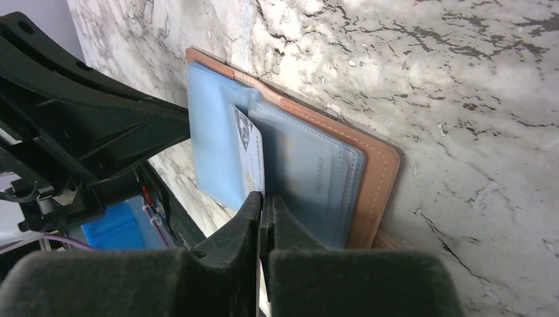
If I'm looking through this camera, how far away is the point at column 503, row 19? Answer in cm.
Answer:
About 6.8 cm
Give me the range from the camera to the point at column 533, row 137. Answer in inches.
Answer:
About 2.8 in
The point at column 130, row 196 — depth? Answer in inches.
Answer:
About 17.5 in
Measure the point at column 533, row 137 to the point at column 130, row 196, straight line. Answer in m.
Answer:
About 0.478 m
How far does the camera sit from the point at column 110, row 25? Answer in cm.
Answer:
About 33.0 cm
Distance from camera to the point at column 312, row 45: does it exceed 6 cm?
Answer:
Yes
